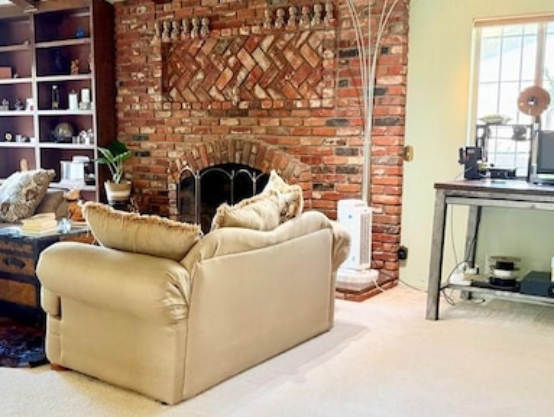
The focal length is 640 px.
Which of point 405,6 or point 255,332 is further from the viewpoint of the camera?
point 405,6

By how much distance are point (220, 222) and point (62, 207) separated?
8.96 feet

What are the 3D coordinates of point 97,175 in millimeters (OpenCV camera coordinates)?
(-1740, -314, 6149)

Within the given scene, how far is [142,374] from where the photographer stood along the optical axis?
270 cm

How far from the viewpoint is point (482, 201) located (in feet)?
12.5

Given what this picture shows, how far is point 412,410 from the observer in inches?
106

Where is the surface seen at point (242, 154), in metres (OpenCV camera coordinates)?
(-0.30, -0.46, 5.51)

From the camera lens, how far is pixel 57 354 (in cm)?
302

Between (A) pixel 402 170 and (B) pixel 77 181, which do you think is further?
(B) pixel 77 181

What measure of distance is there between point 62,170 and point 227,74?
2.23 metres

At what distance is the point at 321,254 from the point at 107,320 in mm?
1239

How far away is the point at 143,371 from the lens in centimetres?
269

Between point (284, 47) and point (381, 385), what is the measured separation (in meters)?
3.13

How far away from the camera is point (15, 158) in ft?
23.6

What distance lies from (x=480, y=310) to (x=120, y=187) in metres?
3.38

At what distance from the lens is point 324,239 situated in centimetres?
350

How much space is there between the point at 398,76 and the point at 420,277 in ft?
4.89

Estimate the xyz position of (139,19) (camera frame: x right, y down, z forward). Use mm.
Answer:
(-1281, -1752, 5976)

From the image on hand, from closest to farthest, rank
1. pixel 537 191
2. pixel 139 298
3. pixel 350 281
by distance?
pixel 139 298, pixel 537 191, pixel 350 281

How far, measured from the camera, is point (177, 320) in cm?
257

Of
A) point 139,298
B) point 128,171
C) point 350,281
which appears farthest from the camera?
point 128,171

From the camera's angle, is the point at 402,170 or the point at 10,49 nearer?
the point at 402,170

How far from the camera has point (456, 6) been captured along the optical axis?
4.53 m
